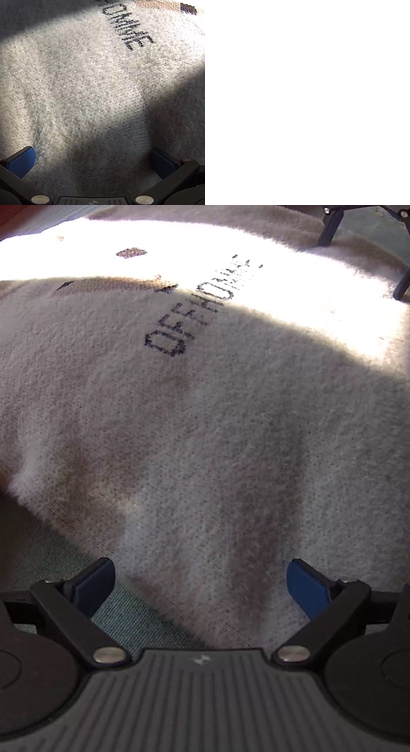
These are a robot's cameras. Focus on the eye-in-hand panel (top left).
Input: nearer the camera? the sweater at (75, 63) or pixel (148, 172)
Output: That's pixel (148, 172).
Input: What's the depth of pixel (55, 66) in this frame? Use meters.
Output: Approximately 0.169 meters.
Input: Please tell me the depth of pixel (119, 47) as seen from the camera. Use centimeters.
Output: That's 18.3 centimeters.
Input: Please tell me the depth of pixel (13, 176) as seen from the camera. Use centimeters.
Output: 6.8 centimeters from the camera.
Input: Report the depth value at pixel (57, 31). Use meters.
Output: Maybe 0.186 meters.
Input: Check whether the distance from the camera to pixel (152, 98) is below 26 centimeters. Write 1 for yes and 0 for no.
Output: 1
